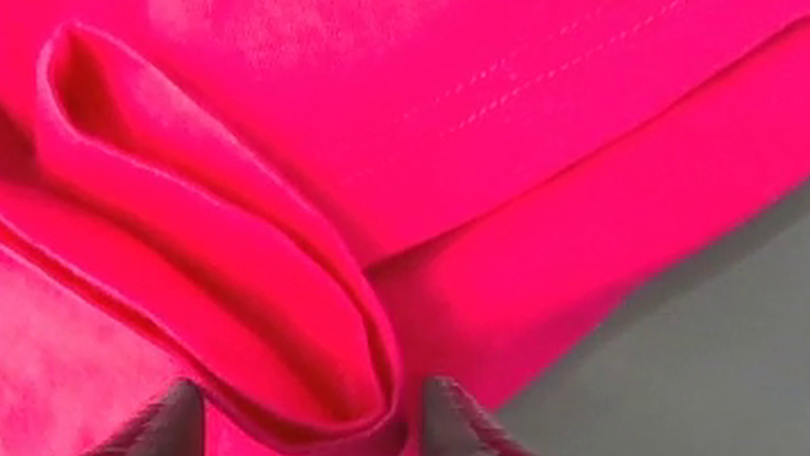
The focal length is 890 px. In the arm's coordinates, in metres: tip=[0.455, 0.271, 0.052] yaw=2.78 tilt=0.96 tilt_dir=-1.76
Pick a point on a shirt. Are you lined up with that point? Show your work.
Shirt: at (241, 257)
Spot straight below the gripper: (320, 401)
Offset right in the picture ≈ -0.014 m
Offset up in the picture ≈ 0.025 m
Picture right, in the arm's axes = (cos(yaw), sin(yaw)) = (cos(2.78), sin(2.78)) = (-0.935, 0.354)
Picture up, in the arm's axes = (-sin(yaw), cos(yaw)) = (-0.354, -0.935)
Move = offset right × picture right + offset up × picture up = -0.014 × (-0.935, 0.354) + 0.025 × (-0.354, -0.935) = (0.004, -0.028) m
Target = tip + move = (0.455, 0.271) + (0.004, -0.028) = (0.459, 0.243) m
Distance to move = √(0.004² + (-0.028)²) = 0.028 m
Lined up (within 0.02 m)? 0.028 ≥ 0.02, so no
